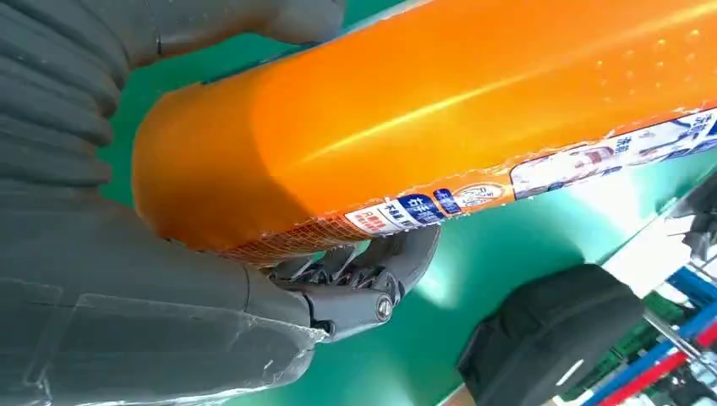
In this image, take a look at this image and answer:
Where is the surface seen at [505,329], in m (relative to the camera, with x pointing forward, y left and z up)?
(0.517, -0.210, -0.176)

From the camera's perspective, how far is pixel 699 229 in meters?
0.633

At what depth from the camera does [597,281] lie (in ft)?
1.728

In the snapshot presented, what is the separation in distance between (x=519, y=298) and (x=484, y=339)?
0.090m

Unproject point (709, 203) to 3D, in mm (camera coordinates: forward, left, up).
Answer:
(609, -592, 4)

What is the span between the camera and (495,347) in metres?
0.533

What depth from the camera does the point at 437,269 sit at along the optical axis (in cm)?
37.9

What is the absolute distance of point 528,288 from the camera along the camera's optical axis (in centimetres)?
51.4

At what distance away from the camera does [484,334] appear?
0.546 m

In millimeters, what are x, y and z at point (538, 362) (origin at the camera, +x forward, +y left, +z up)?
(495, -246, -214)

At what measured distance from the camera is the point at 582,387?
7.051 ft

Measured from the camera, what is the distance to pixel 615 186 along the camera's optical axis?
1.516ft

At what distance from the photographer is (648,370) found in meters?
1.935
